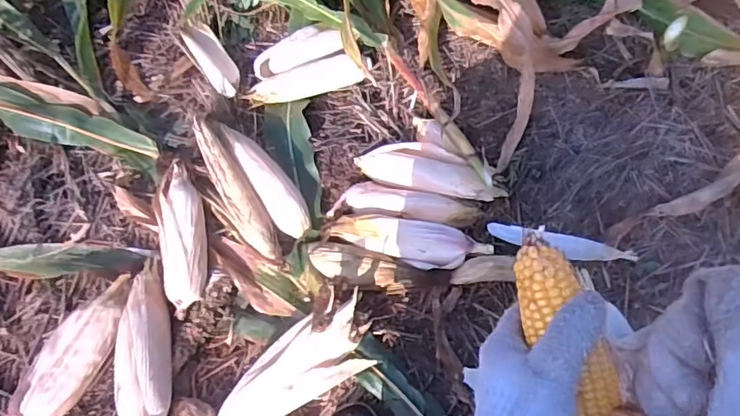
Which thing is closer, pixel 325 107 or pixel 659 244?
pixel 659 244

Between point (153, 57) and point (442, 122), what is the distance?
2.074 feet

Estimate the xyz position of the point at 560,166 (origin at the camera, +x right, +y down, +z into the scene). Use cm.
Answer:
(32.5, -7.1, 89.9)

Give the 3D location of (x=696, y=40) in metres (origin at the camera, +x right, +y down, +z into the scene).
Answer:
(0.629, -0.323, 1.004)

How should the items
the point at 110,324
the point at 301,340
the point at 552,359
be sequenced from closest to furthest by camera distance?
the point at 552,359
the point at 301,340
the point at 110,324

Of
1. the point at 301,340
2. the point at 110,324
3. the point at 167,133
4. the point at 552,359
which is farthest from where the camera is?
the point at 167,133

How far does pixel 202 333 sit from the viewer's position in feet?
2.84

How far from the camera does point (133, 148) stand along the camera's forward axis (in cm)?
101.0

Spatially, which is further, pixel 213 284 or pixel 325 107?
pixel 325 107

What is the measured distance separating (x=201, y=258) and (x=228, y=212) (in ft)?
0.28

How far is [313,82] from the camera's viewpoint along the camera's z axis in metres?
1.07

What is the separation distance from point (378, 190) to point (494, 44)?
373 mm

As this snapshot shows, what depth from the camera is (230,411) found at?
2.539 feet

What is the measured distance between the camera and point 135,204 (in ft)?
3.13

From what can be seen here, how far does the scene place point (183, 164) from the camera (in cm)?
93.2

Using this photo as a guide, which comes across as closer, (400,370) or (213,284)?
(400,370)

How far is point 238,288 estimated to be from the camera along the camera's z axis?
35.25 inches

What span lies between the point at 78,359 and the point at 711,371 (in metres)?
0.85

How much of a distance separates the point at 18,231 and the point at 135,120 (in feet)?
0.92

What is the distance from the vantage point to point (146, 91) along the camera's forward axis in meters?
1.10

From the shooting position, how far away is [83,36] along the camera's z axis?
114.5 cm

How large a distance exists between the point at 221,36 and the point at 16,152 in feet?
1.48

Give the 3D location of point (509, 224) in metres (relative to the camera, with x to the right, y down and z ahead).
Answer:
(0.232, 0.028, 0.881)
